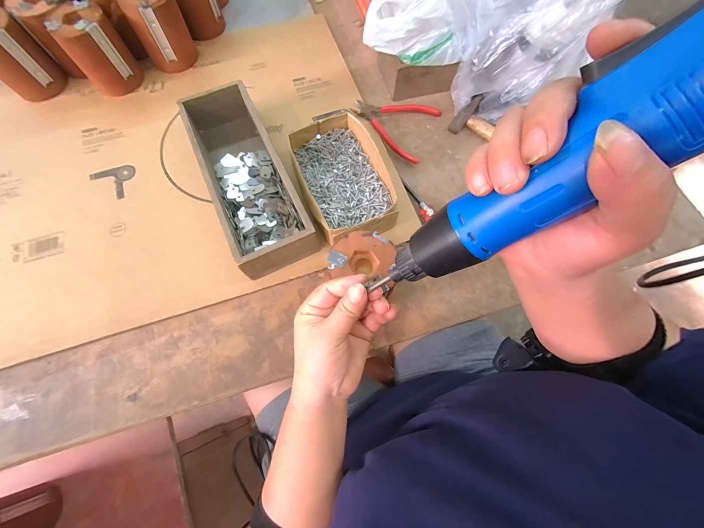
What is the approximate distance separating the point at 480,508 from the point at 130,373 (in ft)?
1.342

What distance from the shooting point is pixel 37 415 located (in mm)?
360

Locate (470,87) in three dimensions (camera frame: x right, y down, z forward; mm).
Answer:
(191, -285, 487)

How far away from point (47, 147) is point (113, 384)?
0.394 metres

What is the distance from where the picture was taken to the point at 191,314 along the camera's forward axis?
0.403 m

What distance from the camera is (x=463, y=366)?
1.379 ft

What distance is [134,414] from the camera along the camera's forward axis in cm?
35.9

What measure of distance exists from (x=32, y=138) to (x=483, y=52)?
0.701 m

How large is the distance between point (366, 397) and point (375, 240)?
24.9 centimetres

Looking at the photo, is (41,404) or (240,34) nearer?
(41,404)

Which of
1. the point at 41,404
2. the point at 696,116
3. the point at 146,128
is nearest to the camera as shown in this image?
the point at 696,116

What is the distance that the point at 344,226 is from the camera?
0.391 m

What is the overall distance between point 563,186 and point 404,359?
0.390m

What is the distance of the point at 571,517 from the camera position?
0.138 m

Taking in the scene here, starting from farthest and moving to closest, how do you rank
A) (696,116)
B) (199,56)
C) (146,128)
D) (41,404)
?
(199,56) > (146,128) > (41,404) > (696,116)

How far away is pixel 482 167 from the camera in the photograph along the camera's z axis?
147mm

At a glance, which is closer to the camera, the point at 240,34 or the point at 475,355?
the point at 475,355

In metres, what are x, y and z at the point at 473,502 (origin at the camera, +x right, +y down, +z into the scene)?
(0.064, 0.126, 0.159)

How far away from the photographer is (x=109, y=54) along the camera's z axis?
1.528ft

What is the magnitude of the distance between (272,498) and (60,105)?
67.8 centimetres

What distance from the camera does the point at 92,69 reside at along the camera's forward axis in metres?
0.472

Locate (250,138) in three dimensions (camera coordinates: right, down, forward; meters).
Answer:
(-0.166, -0.205, 0.494)

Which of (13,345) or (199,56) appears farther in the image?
(199,56)
